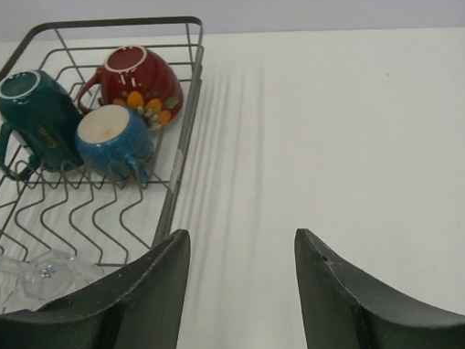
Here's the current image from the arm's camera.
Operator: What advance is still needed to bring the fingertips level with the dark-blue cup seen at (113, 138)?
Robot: About 21.9 cm along the axis.
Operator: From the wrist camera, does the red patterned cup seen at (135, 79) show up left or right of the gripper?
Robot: Left, judging by the image.
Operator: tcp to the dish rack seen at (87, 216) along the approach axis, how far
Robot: Close to 18.1 cm.
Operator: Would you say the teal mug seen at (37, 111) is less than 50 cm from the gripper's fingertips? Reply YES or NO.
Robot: YES
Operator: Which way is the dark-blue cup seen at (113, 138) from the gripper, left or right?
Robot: Going by the photo, left.
